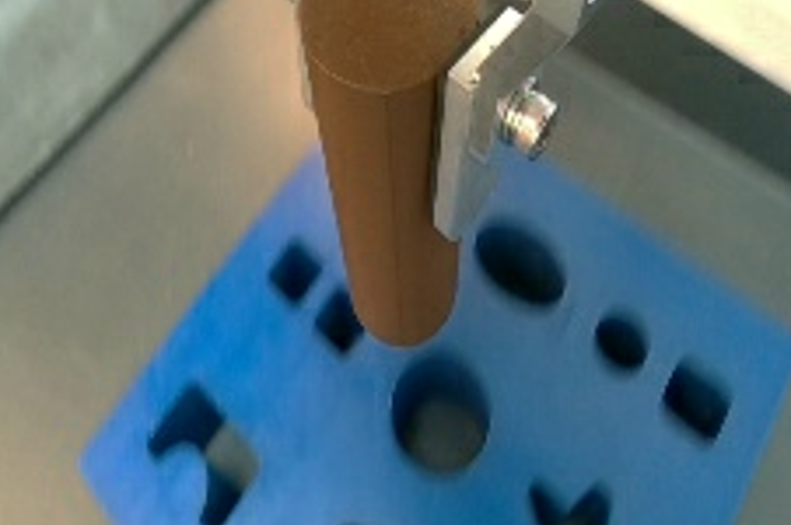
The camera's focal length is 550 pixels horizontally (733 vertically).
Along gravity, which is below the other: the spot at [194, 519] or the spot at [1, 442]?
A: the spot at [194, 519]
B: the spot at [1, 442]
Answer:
B
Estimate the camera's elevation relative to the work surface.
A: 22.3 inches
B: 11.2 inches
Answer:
B
